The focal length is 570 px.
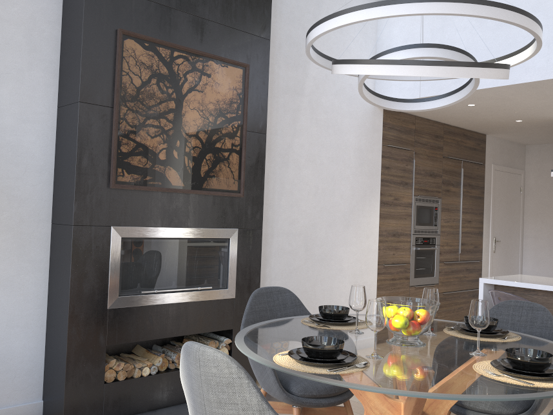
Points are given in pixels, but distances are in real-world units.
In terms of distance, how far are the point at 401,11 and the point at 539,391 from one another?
1.38m

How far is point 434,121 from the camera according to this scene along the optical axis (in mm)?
6624

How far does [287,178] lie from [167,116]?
1517 mm

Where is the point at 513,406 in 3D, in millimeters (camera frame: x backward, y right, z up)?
(-2685, 1112, -935)

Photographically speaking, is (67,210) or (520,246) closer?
(67,210)

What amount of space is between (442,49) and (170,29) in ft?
7.01

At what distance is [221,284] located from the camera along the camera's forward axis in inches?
164

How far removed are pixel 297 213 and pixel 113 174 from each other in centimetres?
200

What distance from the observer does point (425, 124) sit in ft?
21.3

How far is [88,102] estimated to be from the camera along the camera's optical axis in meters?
3.44

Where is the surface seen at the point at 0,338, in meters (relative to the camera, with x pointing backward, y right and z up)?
(-3.42, -1.65, -0.78)

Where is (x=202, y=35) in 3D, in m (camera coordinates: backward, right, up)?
(-3.99, -0.52, 1.20)

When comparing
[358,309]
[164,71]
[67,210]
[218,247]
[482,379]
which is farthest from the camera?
[218,247]

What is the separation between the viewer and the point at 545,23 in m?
4.62

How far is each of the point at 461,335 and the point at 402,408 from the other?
1.64 ft

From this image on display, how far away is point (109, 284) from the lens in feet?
11.6

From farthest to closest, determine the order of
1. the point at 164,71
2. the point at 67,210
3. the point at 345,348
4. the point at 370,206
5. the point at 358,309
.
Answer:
the point at 370,206 → the point at 164,71 → the point at 67,210 → the point at 358,309 → the point at 345,348

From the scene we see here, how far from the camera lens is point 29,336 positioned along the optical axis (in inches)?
139

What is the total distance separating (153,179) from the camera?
373cm

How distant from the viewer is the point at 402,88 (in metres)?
5.61

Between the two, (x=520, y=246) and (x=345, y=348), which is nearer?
(x=345, y=348)

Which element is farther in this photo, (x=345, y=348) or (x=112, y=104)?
(x=112, y=104)

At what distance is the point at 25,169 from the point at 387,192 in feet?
12.1
